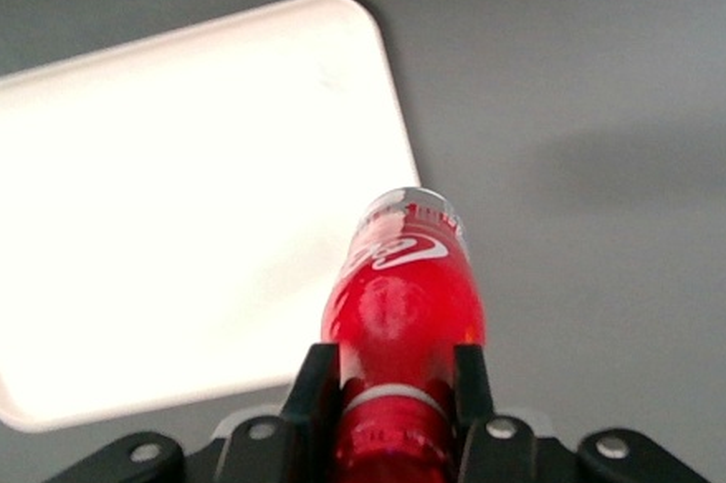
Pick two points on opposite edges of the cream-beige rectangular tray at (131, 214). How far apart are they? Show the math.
Real size ≈ 26.8 cm
Edge pixels: (119, 47), (212, 395)
Size in pixels = √((212 - 119)² + (395 - 47)²) = 360 px
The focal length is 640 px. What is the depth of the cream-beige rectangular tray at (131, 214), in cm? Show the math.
Distance = focal length × real size / size in pixels = 640 × 26.8 / 360 = 47.6 cm
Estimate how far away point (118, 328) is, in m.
0.479
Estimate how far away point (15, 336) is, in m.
0.483
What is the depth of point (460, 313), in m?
0.171
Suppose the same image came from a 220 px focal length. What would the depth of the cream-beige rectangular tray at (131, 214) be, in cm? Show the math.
Distance = focal length × real size / size in pixels = 220 × 26.8 / 360 = 16.4 cm
